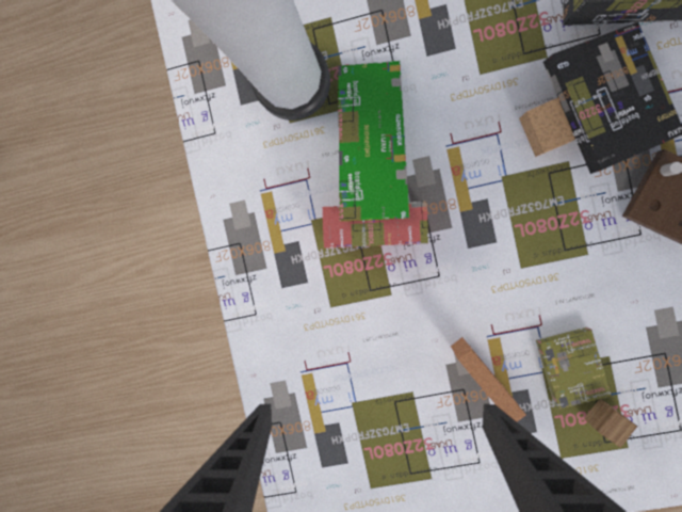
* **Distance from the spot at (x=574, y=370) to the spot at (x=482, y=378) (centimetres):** 11.7
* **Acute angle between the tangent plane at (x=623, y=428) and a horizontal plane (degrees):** 0
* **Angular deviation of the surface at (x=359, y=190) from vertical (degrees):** 70
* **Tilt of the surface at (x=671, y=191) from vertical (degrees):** 90
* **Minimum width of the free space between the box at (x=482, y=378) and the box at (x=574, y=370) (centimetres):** 4.3
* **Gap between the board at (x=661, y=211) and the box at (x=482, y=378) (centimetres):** 22.0
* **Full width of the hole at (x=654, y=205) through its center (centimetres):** 1.2
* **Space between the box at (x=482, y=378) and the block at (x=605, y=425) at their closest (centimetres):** 8.4
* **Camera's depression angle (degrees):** 84
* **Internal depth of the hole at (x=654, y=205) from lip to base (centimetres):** 0.4
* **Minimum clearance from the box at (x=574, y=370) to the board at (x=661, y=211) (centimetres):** 12.6
